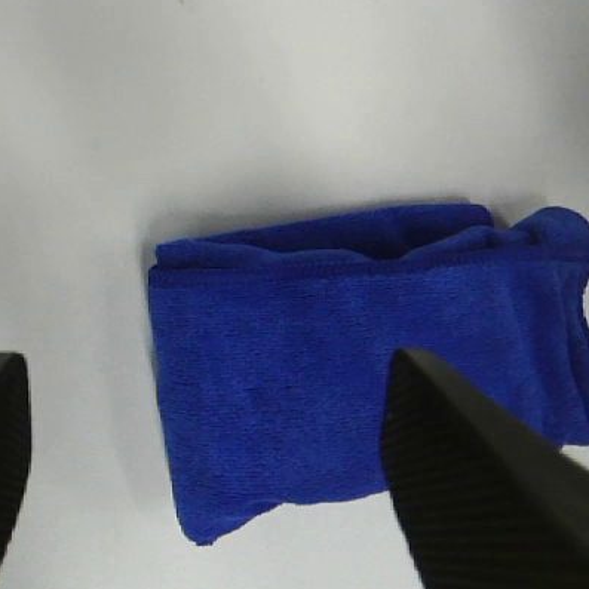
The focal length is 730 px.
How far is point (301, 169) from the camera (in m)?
0.308
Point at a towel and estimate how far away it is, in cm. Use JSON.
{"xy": [373, 368], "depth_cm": 26.4}
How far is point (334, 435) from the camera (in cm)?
26.1
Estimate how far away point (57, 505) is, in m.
0.287
